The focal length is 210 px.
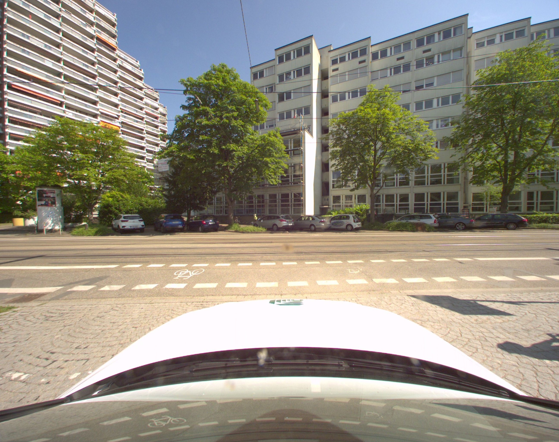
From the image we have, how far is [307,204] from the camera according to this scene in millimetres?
26754

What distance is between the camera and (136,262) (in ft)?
22.8

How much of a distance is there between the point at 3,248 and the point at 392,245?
18792mm

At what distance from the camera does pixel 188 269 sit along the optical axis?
20.0 feet

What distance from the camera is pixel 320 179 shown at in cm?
3273

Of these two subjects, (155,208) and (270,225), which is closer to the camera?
(270,225)

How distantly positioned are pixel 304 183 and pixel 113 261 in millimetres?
21669

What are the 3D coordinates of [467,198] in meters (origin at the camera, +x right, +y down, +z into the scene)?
(26.35, -3.01, 30.03)

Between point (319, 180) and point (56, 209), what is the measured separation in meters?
29.6

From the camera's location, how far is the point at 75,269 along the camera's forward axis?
629cm

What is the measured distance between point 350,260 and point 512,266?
4.40m

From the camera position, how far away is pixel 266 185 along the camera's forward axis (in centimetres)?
2854

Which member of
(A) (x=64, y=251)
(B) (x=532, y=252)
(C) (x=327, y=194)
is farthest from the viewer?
(C) (x=327, y=194)

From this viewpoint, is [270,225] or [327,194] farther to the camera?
[327,194]

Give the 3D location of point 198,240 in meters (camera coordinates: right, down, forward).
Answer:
(-4.90, 1.20, 12.12)

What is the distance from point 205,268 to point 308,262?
10.3ft

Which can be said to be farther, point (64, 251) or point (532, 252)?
point (64, 251)

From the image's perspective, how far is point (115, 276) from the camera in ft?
18.2

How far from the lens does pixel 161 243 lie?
11118mm

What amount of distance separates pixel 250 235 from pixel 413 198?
81.0 ft

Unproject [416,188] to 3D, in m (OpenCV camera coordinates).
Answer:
(18.22, -4.18, 28.60)

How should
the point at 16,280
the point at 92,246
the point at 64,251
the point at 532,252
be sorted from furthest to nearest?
the point at 92,246 → the point at 64,251 → the point at 532,252 → the point at 16,280

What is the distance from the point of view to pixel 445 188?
27218 mm
